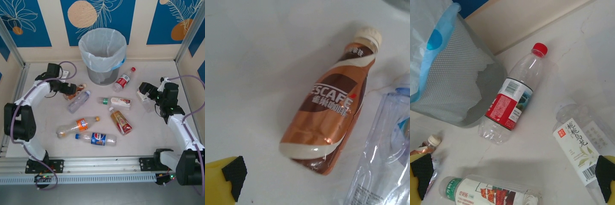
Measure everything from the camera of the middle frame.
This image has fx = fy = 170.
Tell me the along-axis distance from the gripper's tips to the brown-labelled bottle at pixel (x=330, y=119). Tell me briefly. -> 5.6cm in the pointing direction.
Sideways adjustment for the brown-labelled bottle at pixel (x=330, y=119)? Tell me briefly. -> Maybe 0.4cm to the right.
